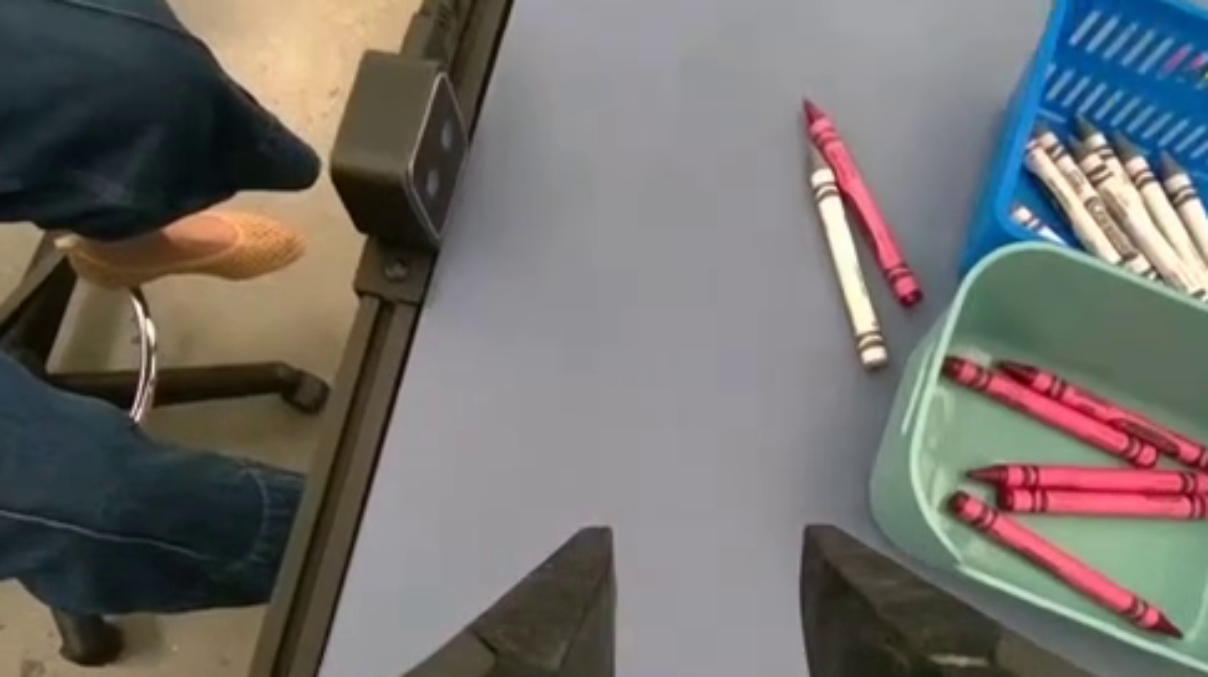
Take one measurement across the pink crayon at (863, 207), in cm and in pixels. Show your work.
Physical size ~ 8.9 cm
Edge pixels: (806, 100), (914, 302)
Size in pixels = sqrt((914 - 806)**2 + (302 - 100)**2) = 229 px
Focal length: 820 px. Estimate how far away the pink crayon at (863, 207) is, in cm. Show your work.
Depth = focal length * physical size / size in pixels = 820 * 8.9 / 229 = 31.9 cm
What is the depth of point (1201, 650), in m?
0.276
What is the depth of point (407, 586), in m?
0.269
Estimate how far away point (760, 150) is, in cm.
31.3
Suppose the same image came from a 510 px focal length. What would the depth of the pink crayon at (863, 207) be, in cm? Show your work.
Depth = focal length * physical size / size in pixels = 510 * 8.9 / 229 = 19.8 cm
